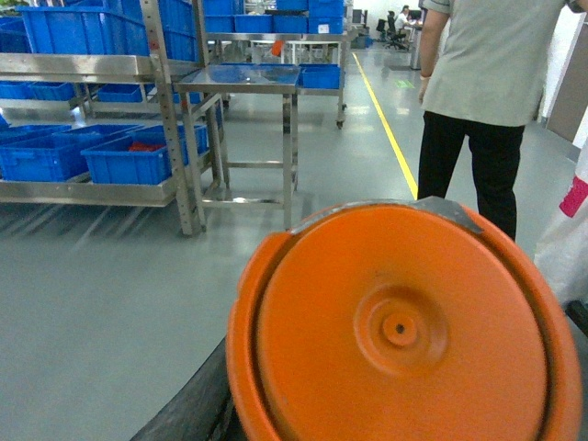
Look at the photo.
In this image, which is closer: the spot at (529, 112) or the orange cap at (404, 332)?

the orange cap at (404, 332)

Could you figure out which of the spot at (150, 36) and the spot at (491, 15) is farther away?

the spot at (150, 36)

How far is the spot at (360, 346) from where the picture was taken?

0.08 m

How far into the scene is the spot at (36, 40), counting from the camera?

1.40 m

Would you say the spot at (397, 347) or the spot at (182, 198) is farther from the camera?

the spot at (182, 198)

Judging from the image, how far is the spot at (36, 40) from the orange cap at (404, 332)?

1.84 m

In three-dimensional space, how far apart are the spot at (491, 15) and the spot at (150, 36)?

1.26 m

